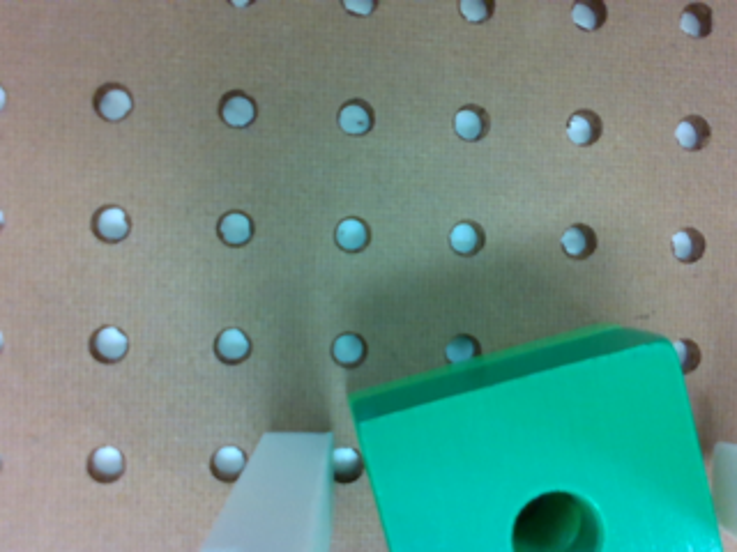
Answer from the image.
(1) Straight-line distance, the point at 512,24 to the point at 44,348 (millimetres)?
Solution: 122
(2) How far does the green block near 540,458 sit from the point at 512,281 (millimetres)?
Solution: 44
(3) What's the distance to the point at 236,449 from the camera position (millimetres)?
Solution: 154
